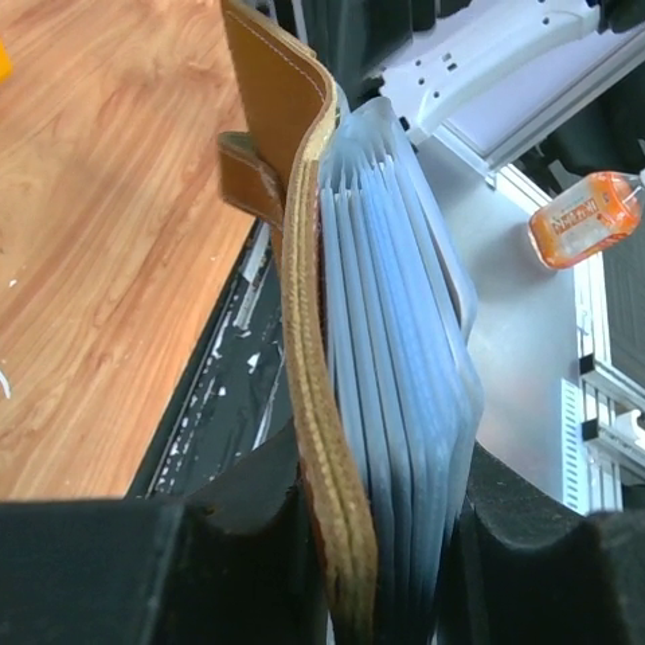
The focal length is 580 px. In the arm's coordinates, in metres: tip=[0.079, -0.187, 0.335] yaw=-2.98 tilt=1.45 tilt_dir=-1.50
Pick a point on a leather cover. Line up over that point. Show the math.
Leather cover: at (348, 563)
Going straight down, the gripper lands at: (89, 560)
Error right in the picture ≈ -0.045 m (measured in the arm's xy plane; from this camera angle, the point appears right of the landing spot)
Error up in the picture ≈ -0.051 m
Picture right, in the arm's axes = (cos(yaw), sin(yaw)) = (cos(-2.98), sin(-2.98)) = (-0.987, -0.161)
Picture up, in the arm's axes = (-sin(yaw), cos(yaw)) = (0.161, -0.987)
Move = error right × picture right + error up × picture up = -0.045 × (-0.987, -0.161) + (-0.051) × (0.161, -0.987) = (0.036, 0.058) m
New position = tip + move = (0.079, -0.187) + (0.036, 0.058) = (0.115, -0.129) m
Length of the move = √(0.036² + 0.058²) = 0.068 m
Already lined up (within 0.02 m)? 0.068 ≥ 0.02, so no
